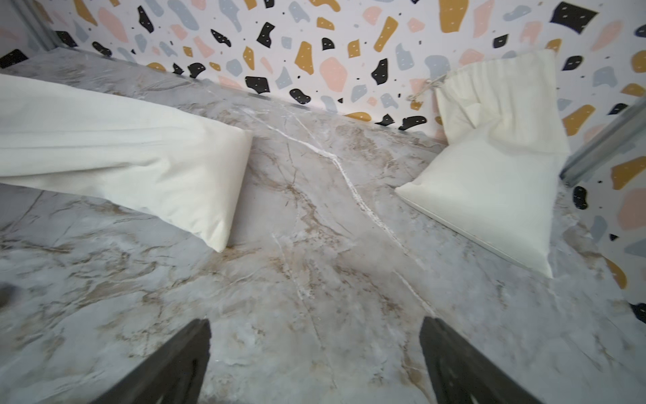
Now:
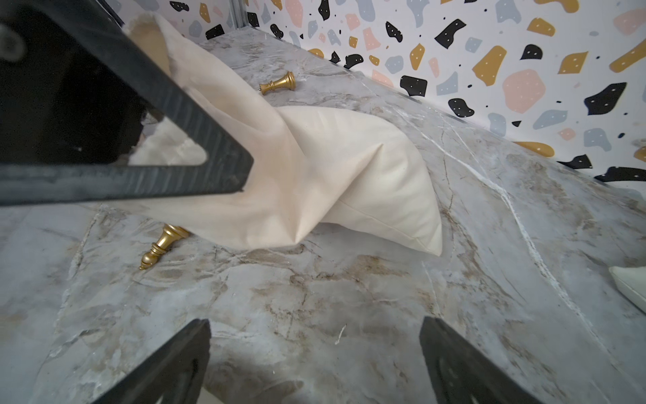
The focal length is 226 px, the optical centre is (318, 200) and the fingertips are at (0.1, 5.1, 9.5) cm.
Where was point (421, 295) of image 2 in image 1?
[273, 261]
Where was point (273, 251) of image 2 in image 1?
[120, 281]
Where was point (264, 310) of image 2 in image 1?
[115, 341]
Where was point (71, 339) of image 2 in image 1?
out of view
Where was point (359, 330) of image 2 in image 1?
[218, 314]
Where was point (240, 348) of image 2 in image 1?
[89, 391]
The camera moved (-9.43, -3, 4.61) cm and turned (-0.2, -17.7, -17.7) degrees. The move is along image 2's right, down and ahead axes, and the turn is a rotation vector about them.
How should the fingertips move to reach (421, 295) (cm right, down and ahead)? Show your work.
Match in image 1: (273, 261)
Lens distortion: small
Without the rotation = (273, 261) rotated by (0.2, 17.7, 17.7) degrees = (327, 253)
Disparity in x = 327 - 421 = -94 px
Pixels from centre = 327 - 318 = 9 px
Depth = (focal length × move right - pixels from centre × move ahead) / disparity = (226 × (-9.43) - 9 × 4.61) / (-94) = (-2131.18 - 41.49) / (-94) = -2172.67 / (-94) = 23.1 cm
Right of the camera ≈ 10.6 cm
Down from the camera ≈ 9.0 cm
From the fingertips = (right, down, depth) - fingertips = (10.6, 9.0, 23.1) - (0.1, 5.1, 9.5) = (10.5, 3.9, 13.6) cm
Would closing now pinch that exact spot? no
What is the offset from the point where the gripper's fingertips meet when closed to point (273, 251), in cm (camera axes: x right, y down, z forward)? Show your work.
Match in image 1: (120, 281)
Lens distortion: small
Without the rotation = (120, 281) rotated by (0.2, 17.7, 17.7) degrees = (208, 222)
Disparity in x = 208 - 273 = -65 px
Pixels from centre = 208 - 318 = -110 px
Depth = (focal length × move right - pixels from centre × move ahead) / disparity = (226 × (-9.43) - (-110) × 4.61) / (-65) = (-2131.18 - (-507.1)) / (-65) = -1624.08 / (-65) = 25.0 cm
Right of the camera ≈ -4.9 cm
Down from the camera ≈ 5.2 cm
From the fingertips = (right, down, depth) - fingertips = (-4.9, 5.2, 25.0) - (0.1, 5.1, 9.5) = (-5.0, 0.1, 15.5) cm
Would closing now pinch that exact spot? no
